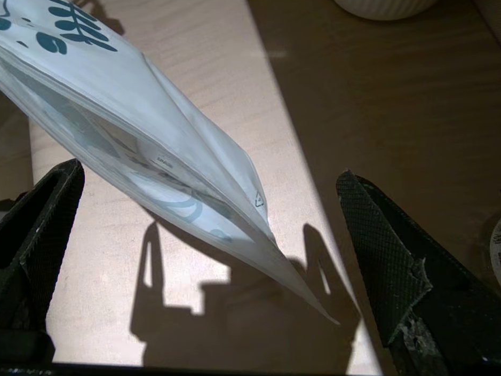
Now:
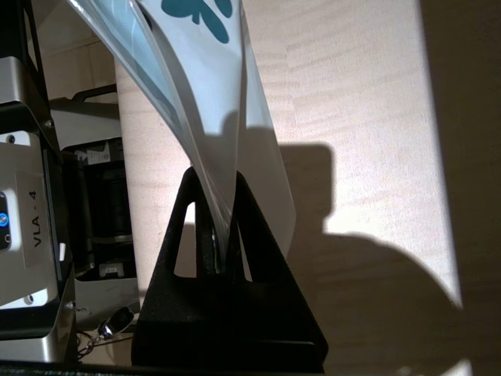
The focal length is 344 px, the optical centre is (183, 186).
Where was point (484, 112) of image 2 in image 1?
[335, 134]
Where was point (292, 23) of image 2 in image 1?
[175, 82]
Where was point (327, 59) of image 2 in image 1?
[206, 106]
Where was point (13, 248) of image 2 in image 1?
out of view
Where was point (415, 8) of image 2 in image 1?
[267, 64]
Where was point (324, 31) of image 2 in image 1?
[201, 86]
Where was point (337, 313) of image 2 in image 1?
[247, 336]
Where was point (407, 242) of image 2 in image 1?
[298, 252]
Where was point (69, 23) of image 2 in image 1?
[19, 135]
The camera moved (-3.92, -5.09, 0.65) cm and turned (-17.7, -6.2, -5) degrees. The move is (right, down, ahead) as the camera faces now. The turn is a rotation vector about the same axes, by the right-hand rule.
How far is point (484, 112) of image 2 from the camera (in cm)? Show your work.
In image 1: (335, 134)
Lens distortion: small
With the camera's turn undone = (335, 134) rotated by (17.7, 6.2, 5) degrees = (410, 27)
Disparity in y = 27 − 112 = -85 px
Pixels from centre = 27 − 186 = -159 px
Depth = (focal length × move down − pixels from centre × move ahead) ÷ disparity = (344 × (-5.09) − (-159) × 0.65) ÷ (-85) = (-1750.96 − (-103.35)) ÷ (-85) = -1647.61 ÷ (-85) = 19.4 cm
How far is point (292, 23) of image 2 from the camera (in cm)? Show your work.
In image 1: (175, 82)
Lens distortion: small
With the camera's turn undone = (175, 82) rotated by (17.7, 6.2, 5) degrees = (230, -50)
Disparity in y = -50 − 23 = -73 px
Pixels from centre = -50 − 186 = -236 px
Depth = (focal length × move down − pixels from centre × move ahead) ÷ disparity = (344 × (-5.09) − (-236) × 0.65) ÷ (-73) = (-1750.96 − (-153.4)) ÷ (-73) = -1597.56 ÷ (-73) = 21.9 cm
